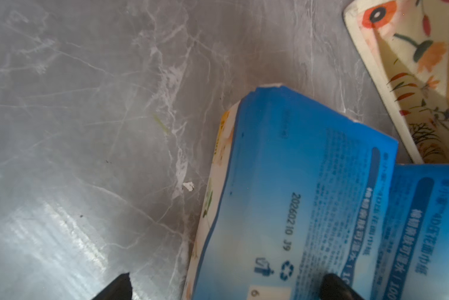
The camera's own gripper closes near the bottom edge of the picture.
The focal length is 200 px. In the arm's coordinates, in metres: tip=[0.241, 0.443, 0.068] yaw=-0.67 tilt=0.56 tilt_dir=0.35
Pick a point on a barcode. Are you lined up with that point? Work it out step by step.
Barcode: at (267, 299)
Spot straight below the gripper: (228, 286)
Offset right in the image ≈ 0.008 m
Offset up in the image ≈ 0.005 m (measured in the arm's xy plane; from this camera angle, the point appears below the landing spot)
Image right, in the arm's axes = (cos(yaw), sin(yaw)) = (cos(-0.67), sin(-0.67)) = (0.784, -0.621)
Image up, in the arm's axes = (-sin(yaw), cos(yaw)) = (0.621, 0.784)
Move = offset right × image right + offset up × image up = 0.008 × (0.784, -0.621) + 0.005 × (0.621, 0.784) = (0.009, -0.001) m
Goal = tip + move = (0.241, 0.443) + (0.009, -0.001) = (0.250, 0.442) m
Length of the move = √(0.009² + (-0.001)²) = 0.009 m
Lined up (within 0.02 m)? 0.009 < 0.02, so yes
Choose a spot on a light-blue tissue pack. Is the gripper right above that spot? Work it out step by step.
Light-blue tissue pack: at (295, 204)
Spot straight below the gripper: (228, 286)
Offset right in the image ≈ 0.020 m
Offset up in the image ≈ 0.039 m
Image right, in the arm's axes = (cos(yaw), sin(yaw)) = (cos(-0.67), sin(-0.67)) = (0.784, -0.621)
Image up, in the arm's axes = (-sin(yaw), cos(yaw)) = (0.621, 0.784)
Move = offset right × image right + offset up × image up = 0.020 × (0.784, -0.621) + 0.039 × (0.621, 0.784) = (0.040, 0.018) m
Goal = tip + move = (0.241, 0.443) + (0.040, 0.018) = (0.281, 0.461) m
Length of the move = √(0.040² + 0.018²) = 0.044 m
Lined up (within 0.02 m)? 0.044 ≥ 0.02, so no
